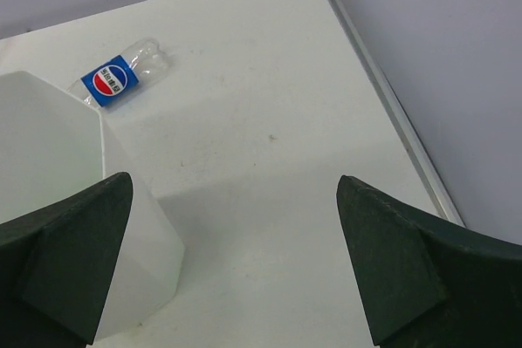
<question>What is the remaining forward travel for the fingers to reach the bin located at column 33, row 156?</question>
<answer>~4.8 inches</answer>
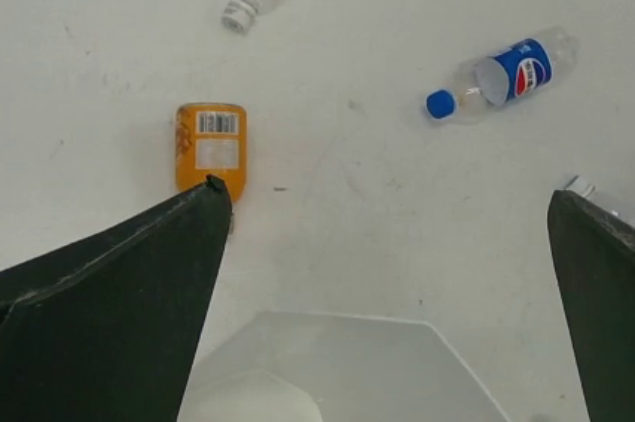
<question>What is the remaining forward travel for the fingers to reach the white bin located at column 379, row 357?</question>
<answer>~1.5 inches</answer>
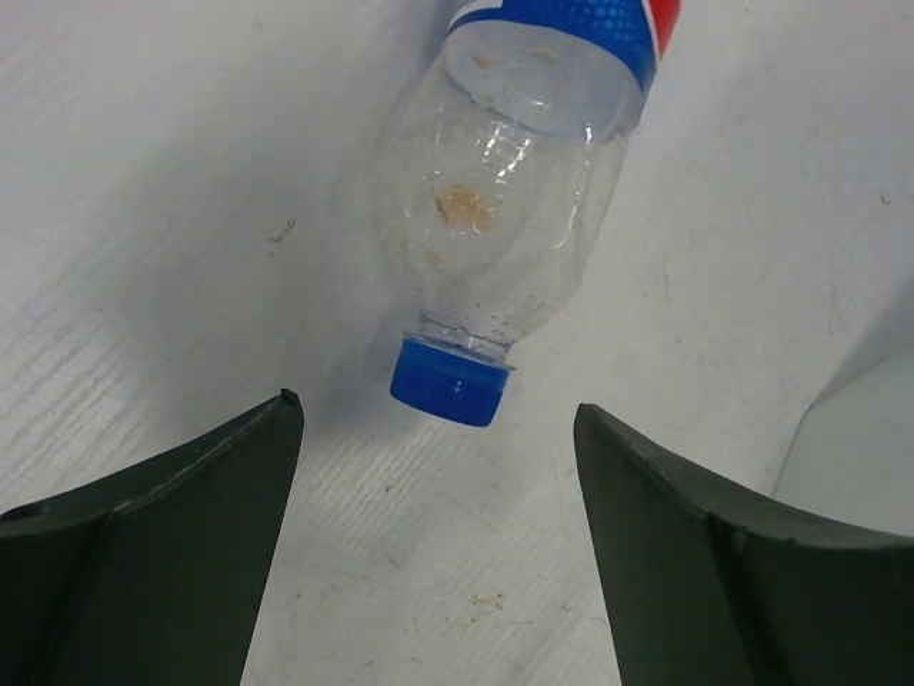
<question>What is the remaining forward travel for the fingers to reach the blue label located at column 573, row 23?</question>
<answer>~2.1 inches</answer>
